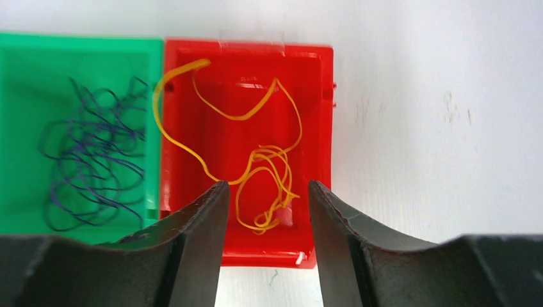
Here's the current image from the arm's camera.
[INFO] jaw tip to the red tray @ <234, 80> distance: 14.1 cm
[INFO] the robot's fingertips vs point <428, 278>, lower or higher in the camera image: higher
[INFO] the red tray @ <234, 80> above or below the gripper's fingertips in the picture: above
